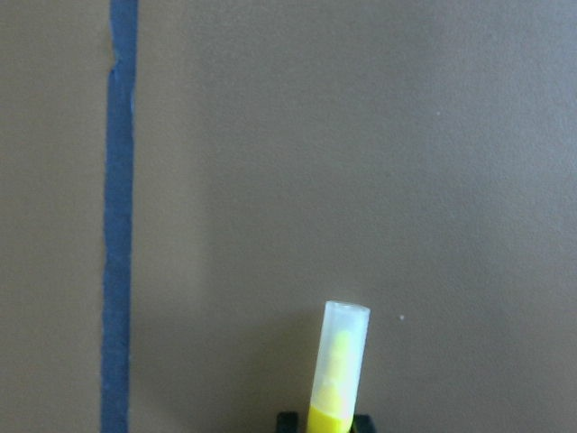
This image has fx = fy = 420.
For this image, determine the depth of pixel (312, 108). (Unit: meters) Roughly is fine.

0.15 meters

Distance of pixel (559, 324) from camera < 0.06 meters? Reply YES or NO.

NO

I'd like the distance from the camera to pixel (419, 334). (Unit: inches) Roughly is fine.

6 inches

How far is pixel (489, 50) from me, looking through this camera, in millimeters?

159 millimeters

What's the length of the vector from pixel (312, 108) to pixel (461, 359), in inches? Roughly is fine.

4 inches

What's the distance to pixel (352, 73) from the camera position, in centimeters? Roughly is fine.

16 centimeters

